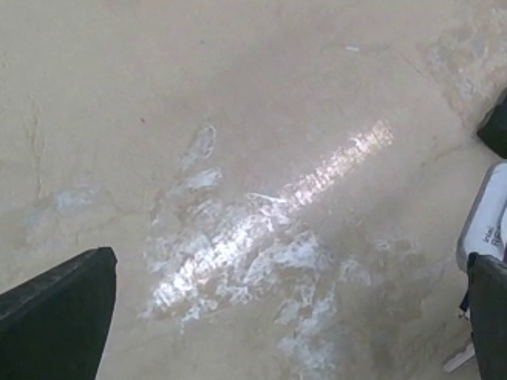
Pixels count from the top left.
[INFO] required lateral move for the black padlock: Right.
[INFO] approach-axis distance from the gripper tips to the black padlock: 18.0 cm.
